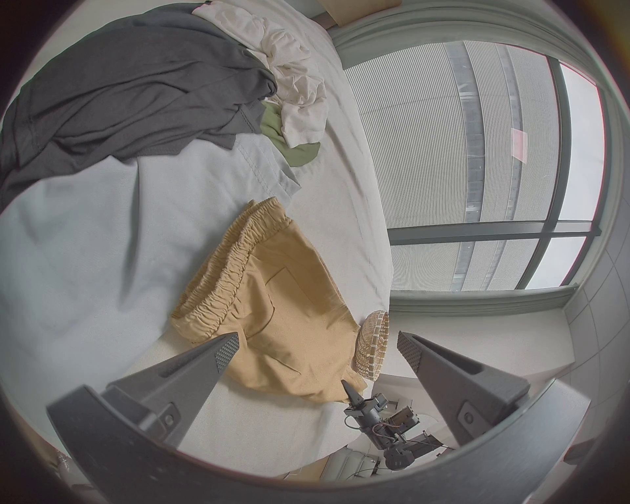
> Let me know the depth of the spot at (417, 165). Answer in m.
1.014 metres.
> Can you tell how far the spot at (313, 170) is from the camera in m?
0.346 metres.
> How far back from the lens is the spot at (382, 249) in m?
1.044 metres.
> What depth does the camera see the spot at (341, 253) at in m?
0.452 metres.
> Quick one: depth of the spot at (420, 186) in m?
1.110 metres.
